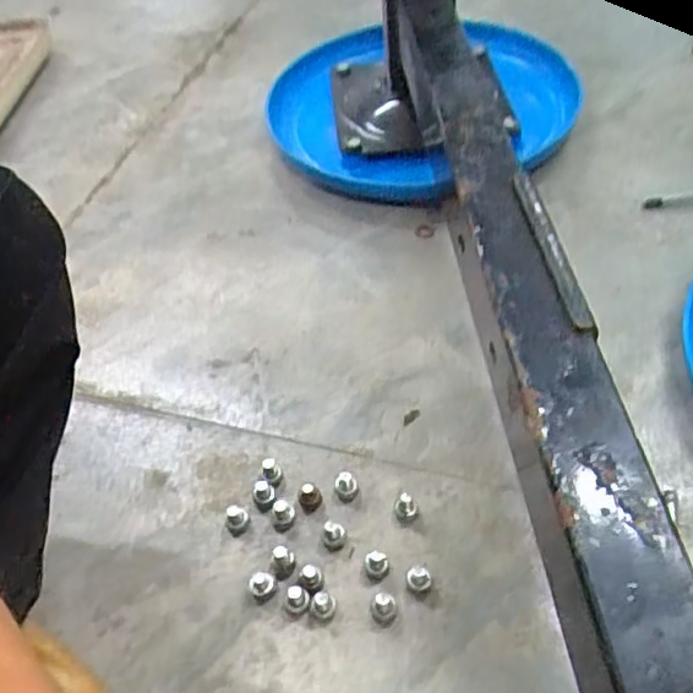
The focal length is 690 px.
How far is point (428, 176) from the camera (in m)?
0.637
